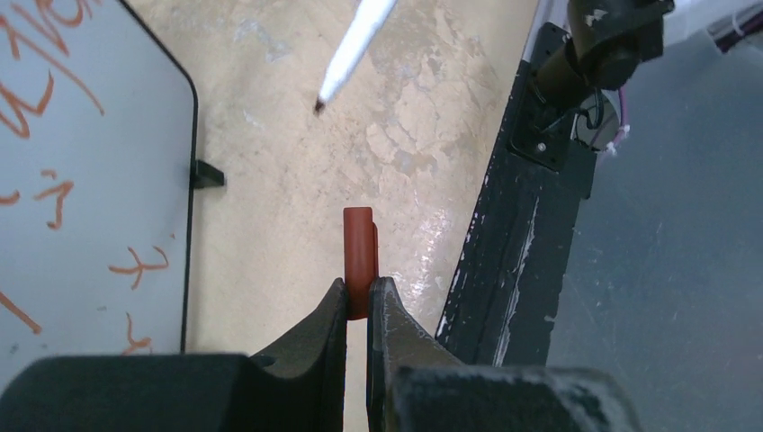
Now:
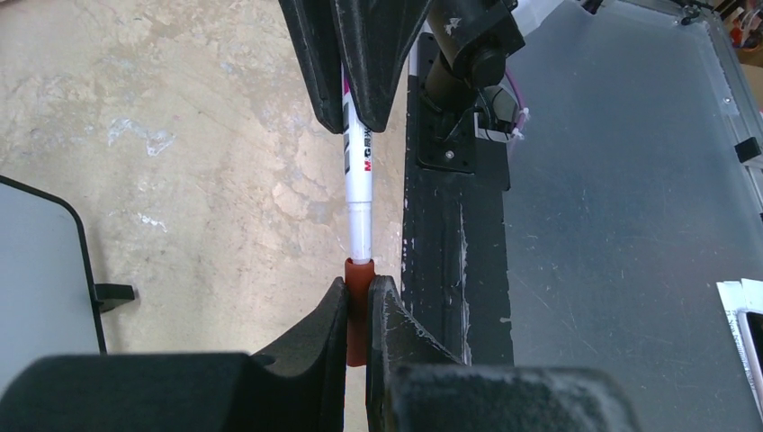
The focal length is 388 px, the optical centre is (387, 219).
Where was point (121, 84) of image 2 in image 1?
out of view
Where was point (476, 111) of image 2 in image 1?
[578, 112]
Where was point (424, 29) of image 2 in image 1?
[550, 19]
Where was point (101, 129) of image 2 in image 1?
[230, 24]
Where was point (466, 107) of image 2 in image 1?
[571, 106]
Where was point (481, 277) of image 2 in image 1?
[538, 272]
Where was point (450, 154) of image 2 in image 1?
[542, 146]
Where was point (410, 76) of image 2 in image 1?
[523, 62]
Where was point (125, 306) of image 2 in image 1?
[213, 189]
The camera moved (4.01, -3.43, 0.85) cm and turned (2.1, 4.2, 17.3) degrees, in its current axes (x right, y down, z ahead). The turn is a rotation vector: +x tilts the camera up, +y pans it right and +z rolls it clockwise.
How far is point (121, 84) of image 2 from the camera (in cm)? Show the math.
Same point in image 1: out of view, so can't triangulate
Estimated depth ≈ 38.1 cm
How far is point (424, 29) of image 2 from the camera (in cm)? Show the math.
Same point in image 1: (550, 19)
Lens distortion: small
Without the rotation = (550, 19) rotated by (-2.1, -4.2, -17.3) degrees = (454, 7)
Disparity in x = 454 - 424 = 30 px
Pixels from centre = 454 - 387 = 67 px
Depth = (focal length * move right - pixels from centre * move ahead) / disparity = (388 * 4.01 - 67 * 0.85) / 30 = (1555.88 - 56.95) / 30 = 1498.93 / 30 = 50.0 cm
